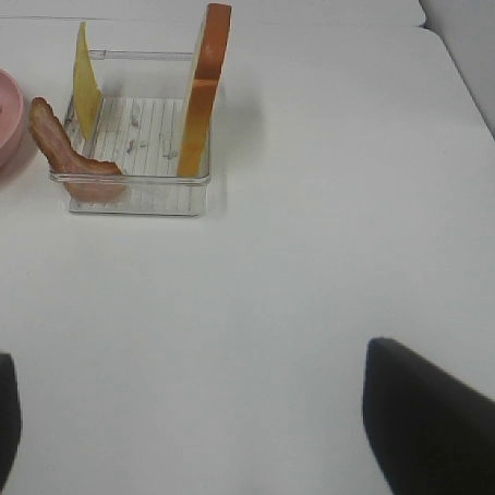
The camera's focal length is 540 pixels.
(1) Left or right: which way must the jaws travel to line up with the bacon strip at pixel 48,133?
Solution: Left
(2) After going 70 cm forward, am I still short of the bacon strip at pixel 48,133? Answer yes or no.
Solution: No
